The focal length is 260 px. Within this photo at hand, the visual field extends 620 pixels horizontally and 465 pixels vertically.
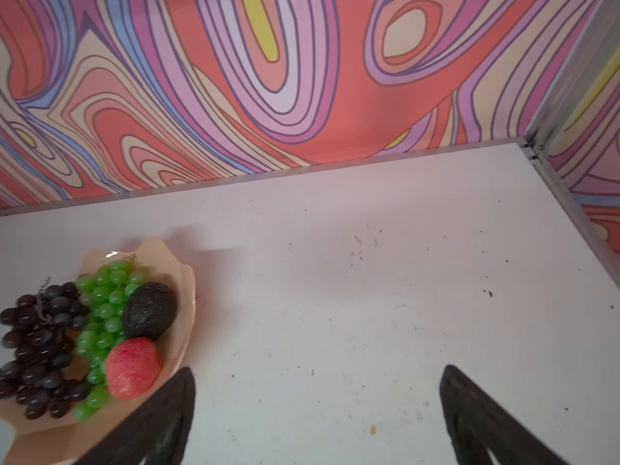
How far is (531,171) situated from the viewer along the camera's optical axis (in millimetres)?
416

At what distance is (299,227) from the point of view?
1.427ft

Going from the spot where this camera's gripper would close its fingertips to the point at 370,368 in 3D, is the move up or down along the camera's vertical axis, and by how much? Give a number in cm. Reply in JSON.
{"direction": "down", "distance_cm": 10.2}

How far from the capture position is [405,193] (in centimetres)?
43.5

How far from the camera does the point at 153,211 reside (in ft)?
1.688

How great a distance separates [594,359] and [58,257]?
81.0 cm

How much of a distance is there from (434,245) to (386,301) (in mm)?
109

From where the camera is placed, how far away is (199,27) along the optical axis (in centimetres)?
36.1

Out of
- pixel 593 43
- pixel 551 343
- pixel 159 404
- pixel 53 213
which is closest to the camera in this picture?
pixel 159 404

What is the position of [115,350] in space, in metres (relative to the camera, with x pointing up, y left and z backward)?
(-0.129, 0.226, -0.309)

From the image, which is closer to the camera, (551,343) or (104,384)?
(551,343)

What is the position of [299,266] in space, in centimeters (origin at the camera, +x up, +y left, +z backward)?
(-4.9, 1.6, -39.8)

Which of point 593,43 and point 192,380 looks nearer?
point 192,380

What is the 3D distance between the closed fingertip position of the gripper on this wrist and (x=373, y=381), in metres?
0.247

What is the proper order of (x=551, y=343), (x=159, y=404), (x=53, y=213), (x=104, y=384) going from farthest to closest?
(x=53, y=213) → (x=104, y=384) → (x=551, y=343) → (x=159, y=404)

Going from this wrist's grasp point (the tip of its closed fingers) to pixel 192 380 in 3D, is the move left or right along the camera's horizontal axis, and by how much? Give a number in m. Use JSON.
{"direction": "left", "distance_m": 0.042}

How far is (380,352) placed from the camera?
0.317 metres

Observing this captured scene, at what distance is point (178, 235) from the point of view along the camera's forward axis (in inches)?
18.56

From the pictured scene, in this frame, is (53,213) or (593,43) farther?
(53,213)

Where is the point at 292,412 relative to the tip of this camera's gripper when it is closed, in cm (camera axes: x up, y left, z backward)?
(-14.3, 2.0, -20.6)

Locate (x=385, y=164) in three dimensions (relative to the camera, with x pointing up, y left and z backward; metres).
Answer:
(0.118, -0.139, -0.478)

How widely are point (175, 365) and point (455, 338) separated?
323 millimetres

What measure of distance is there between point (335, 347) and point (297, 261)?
0.429 feet

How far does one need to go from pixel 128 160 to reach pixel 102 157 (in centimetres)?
4.7

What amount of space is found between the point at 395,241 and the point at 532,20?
338mm

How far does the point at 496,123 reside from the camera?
46.7 cm

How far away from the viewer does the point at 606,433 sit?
0.246 m
